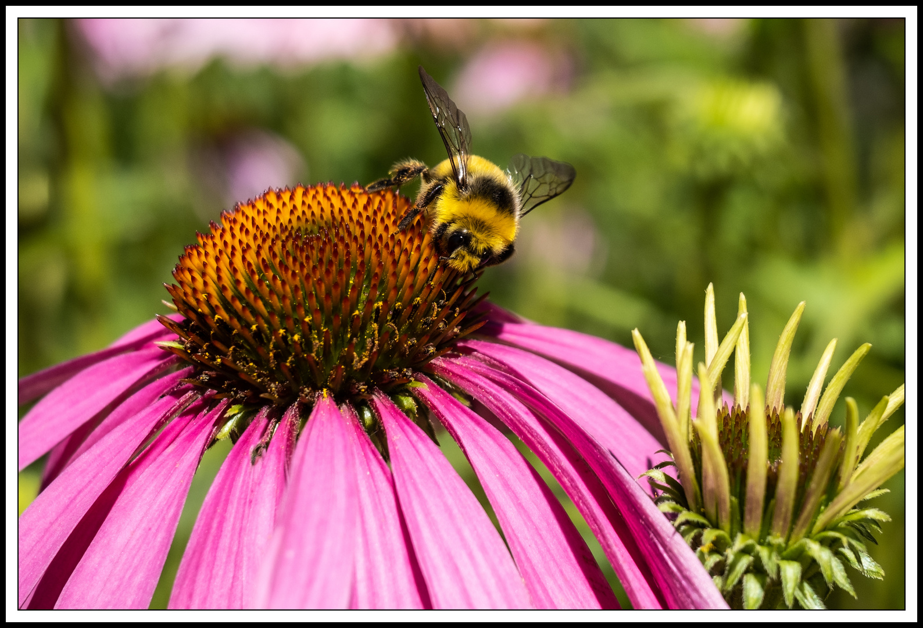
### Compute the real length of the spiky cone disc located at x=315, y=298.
1.2 inches.

